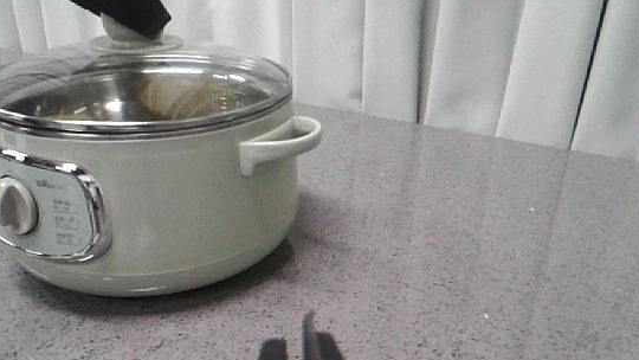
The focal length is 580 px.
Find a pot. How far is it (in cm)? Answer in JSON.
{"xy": [139, 164], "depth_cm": 36.5}
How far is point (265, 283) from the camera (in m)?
0.458
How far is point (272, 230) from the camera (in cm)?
44.8
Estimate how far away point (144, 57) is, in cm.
42.8
